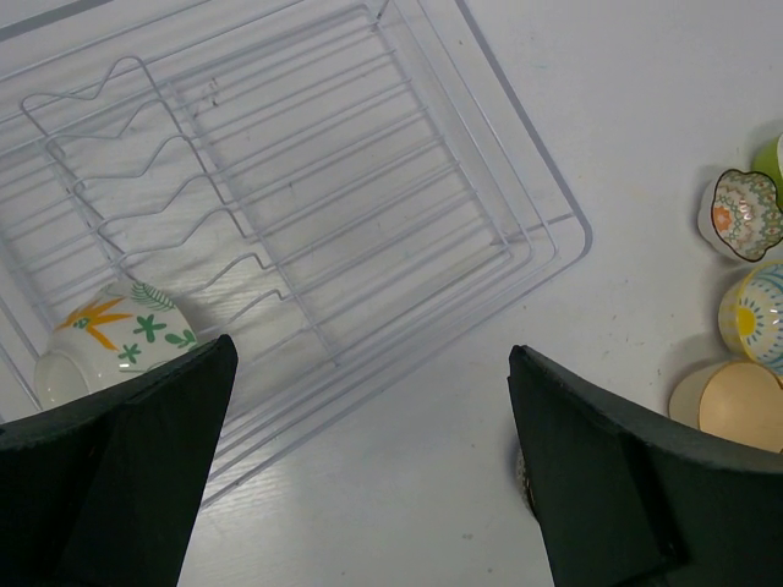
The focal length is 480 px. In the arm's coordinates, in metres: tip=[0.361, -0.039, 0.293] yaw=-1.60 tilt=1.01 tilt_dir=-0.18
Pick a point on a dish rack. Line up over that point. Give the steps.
Dish rack: pixel (330, 176)
Where the gripper would land: (308, 349)
Offset right in the picture ≈ 0.014 m
Offset up in the picture ≈ 0.157 m
Picture right, in the arm's axes = (cos(yaw), sin(yaw)) = (cos(-1.60), sin(-1.60)) = (-0.029, -1.000)
Picture up, in the arm's axes = (-sin(yaw), cos(yaw)) = (1.000, -0.029)
Move = offset right × picture right + offset up × picture up = 0.014 × (-0.029, -1.000) + 0.157 × (1.000, -0.029) = (0.157, -0.019) m
Target = tip + move = (0.361, -0.039) + (0.157, -0.019) = (0.518, -0.058) m
Length of the move = √(0.157² + (-0.019)²) = 0.158 m
Lined up before moving (within 0.02 m)? 0.158 ≥ 0.02, so no
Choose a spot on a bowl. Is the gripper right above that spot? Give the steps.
Bowl: pixel (129, 330)
Where the gripper would land: (308, 349)
Offset right in the picture ≈ -0.114 m
Offset up in the picture ≈ 0.010 m
Picture right, in the arm's axes = (cos(yaw), sin(yaw)) = (cos(-1.60), sin(-1.60)) = (-0.029, -1.000)
Picture up, in the arm's axes = (-sin(yaw), cos(yaw)) = (1.000, -0.029)
Move = offset right × picture right + offset up × picture up = -0.114 × (-0.029, -1.000) + 0.010 × (1.000, -0.029) = (0.013, 0.114) m
Target = tip + move = (0.361, -0.039) + (0.013, 0.114) = (0.374, 0.075) m
Length of the move = √(0.013² + 0.114²) = 0.115 m
Lined up (within 0.02 m)? 0.115 ≥ 0.02, so no
